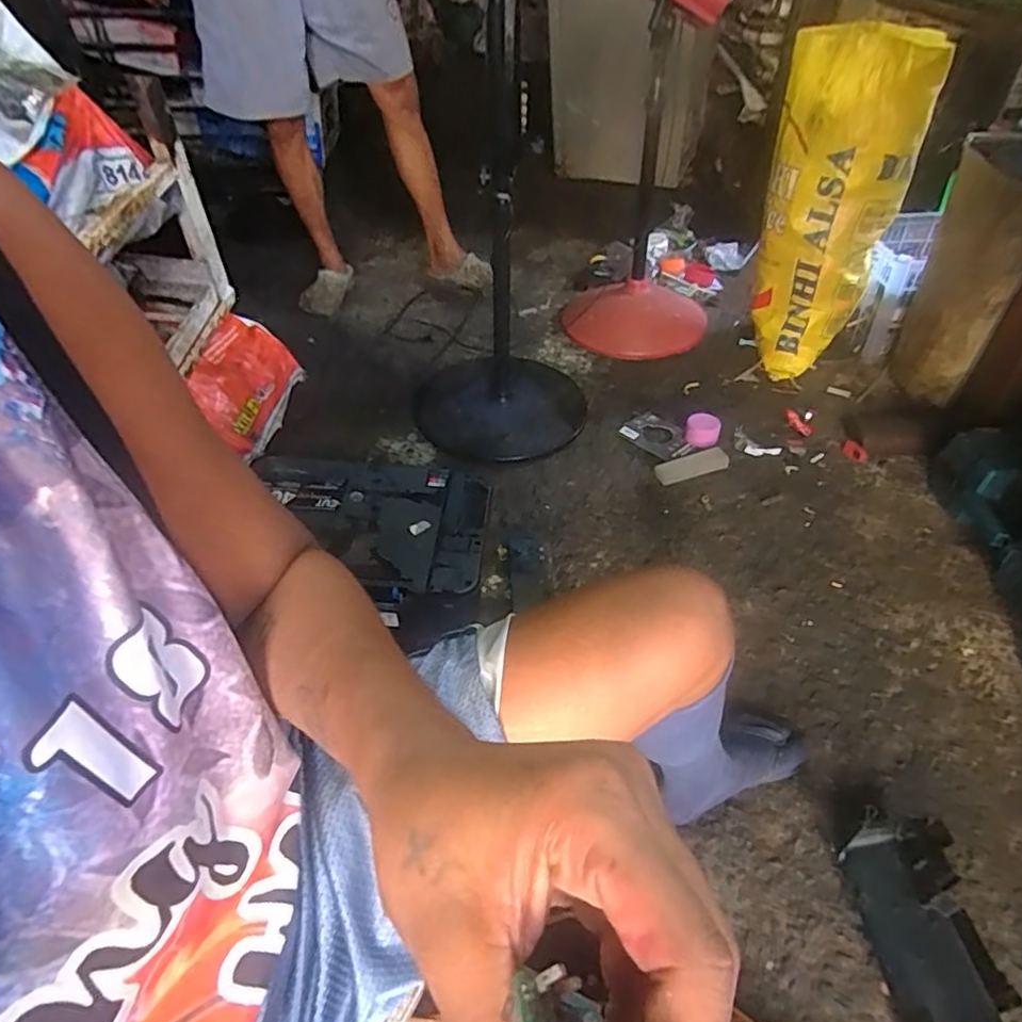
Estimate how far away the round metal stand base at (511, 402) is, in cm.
141.5
